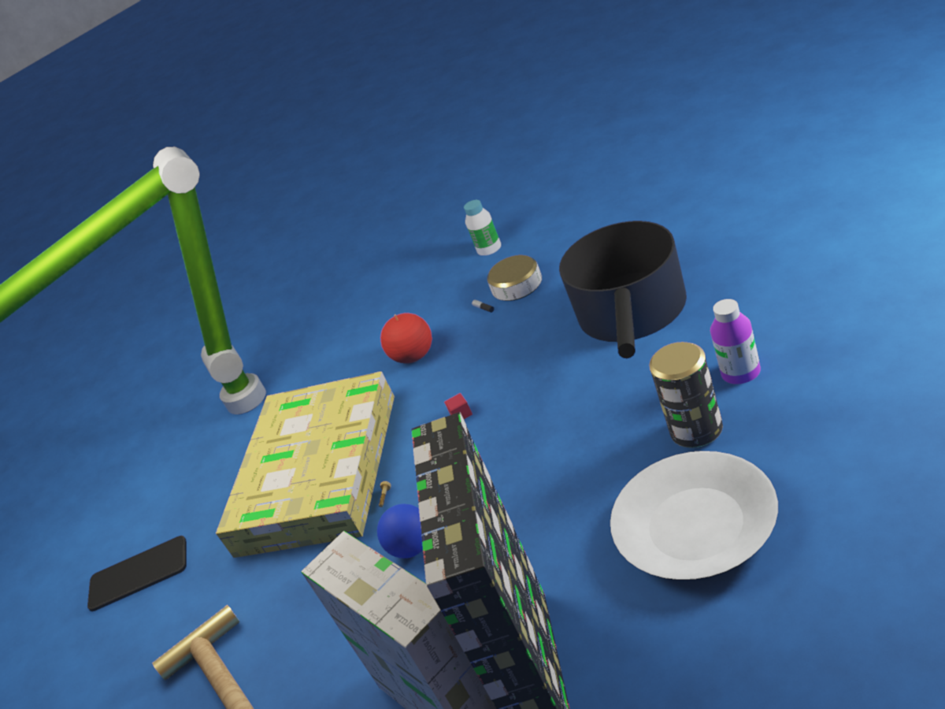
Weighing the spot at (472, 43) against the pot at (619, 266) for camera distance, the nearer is the pot at (619, 266).
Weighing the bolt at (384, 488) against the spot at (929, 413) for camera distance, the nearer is the spot at (929, 413).
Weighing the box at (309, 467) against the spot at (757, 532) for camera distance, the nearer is the spot at (757, 532).
